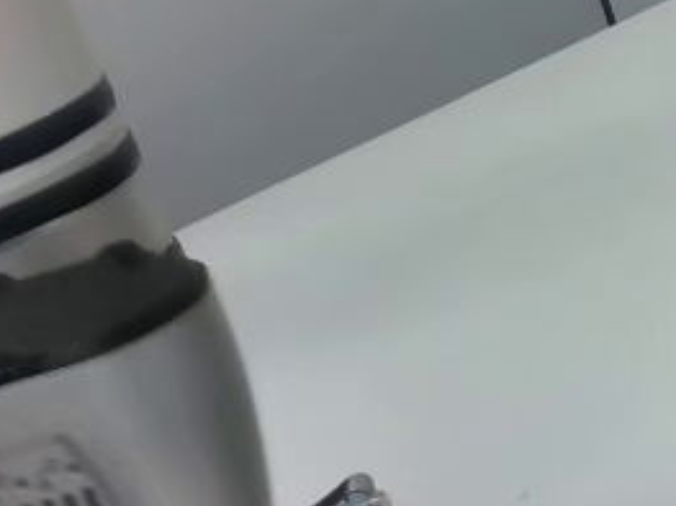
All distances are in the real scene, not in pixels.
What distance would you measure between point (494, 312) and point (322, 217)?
0.470 feet

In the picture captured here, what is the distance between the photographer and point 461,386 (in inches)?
23.23

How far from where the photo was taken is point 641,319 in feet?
1.892

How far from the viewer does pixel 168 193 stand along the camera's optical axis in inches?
36.82

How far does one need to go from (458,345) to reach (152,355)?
0.363 meters

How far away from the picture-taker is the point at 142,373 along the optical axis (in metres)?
0.257

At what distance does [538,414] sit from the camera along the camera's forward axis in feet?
1.828

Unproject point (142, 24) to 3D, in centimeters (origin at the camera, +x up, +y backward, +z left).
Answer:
(12.7, -87.9, 10.8)

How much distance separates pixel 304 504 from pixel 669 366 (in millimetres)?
142

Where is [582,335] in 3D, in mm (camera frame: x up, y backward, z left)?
(-31, -584, -92)

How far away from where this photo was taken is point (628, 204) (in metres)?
0.642

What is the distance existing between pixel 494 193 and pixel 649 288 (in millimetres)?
120

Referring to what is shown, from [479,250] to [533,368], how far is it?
0.092 metres

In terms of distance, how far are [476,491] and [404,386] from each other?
0.254ft

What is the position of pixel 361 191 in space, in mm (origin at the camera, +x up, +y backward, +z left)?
(29, -744, -11)

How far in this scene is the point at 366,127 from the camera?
0.924 metres

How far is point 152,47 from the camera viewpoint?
0.887m

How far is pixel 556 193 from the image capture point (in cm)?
67.1
